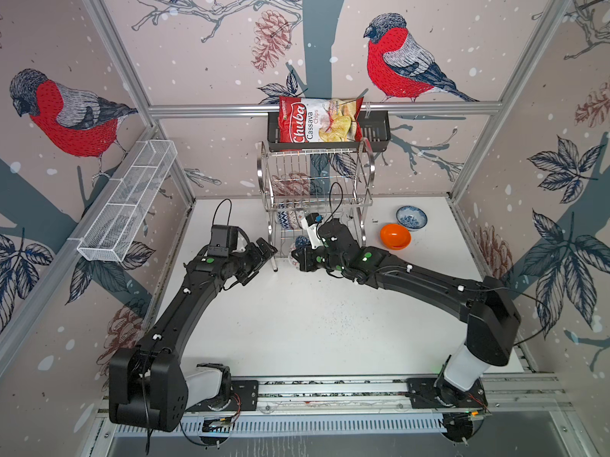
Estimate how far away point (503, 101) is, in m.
0.94
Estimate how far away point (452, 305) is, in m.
0.48
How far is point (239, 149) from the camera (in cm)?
111.4
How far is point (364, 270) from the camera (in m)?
0.58
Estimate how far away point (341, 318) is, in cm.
88.6
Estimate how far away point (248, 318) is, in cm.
89.0
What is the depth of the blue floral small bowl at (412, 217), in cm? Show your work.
Real size ≈ 13.0 cm
Opposite edges: (397, 209), (426, 225)
Size in pixels = √((426 − 397)² + (225 − 209)²) = 33 px
Focal length ≈ 280 px
Distance from the camera = focal length × real size ÷ size in pixels = 280 × 13.0 ÷ 33 = 110.3 cm
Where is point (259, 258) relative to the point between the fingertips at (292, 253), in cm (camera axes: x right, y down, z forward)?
-8.7, 0.6, -6.1
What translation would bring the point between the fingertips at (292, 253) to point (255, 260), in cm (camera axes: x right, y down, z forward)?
-9.8, 1.4, -5.7
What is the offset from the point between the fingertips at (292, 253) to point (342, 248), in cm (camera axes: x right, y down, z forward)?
12.0, -3.1, -18.4
